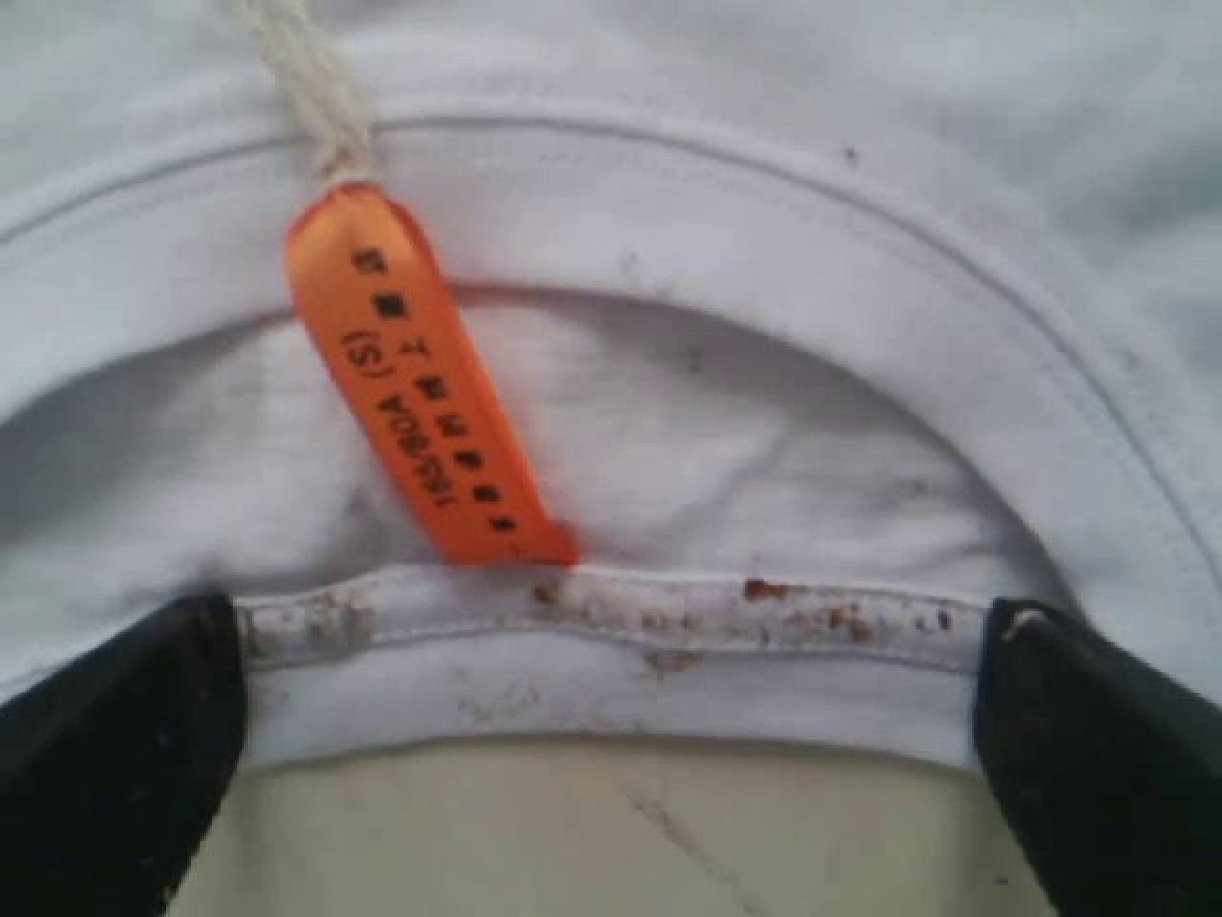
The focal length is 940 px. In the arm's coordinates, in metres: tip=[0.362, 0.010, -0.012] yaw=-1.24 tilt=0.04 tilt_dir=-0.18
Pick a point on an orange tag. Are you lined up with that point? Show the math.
Orange tag: pixel (426, 394)
Where the gripper would land: (620, 666)
Offset right in the picture ≈ -0.020 m
Offset up in the picture ≈ 0.040 m
Picture right, in the arm's axes = (cos(yaw), sin(yaw)) = (cos(-1.24), sin(-1.24)) = (0.325, -0.946)
Picture up, in the arm's axes = (-sin(yaw), cos(yaw)) = (0.946, 0.325)
Move = offset right × picture right + offset up × picture up = -0.020 × (0.325, -0.946) + 0.040 × (0.946, 0.325) = (0.031, 0.032) m
New position = tip + move = (0.362, 0.010) + (0.031, 0.032) = (0.393, 0.042) m
Length of the move = √(0.031² + 0.032²) = 0.045 m
Lined up (within 0.02 m)? 0.045 ≥ 0.02, so no
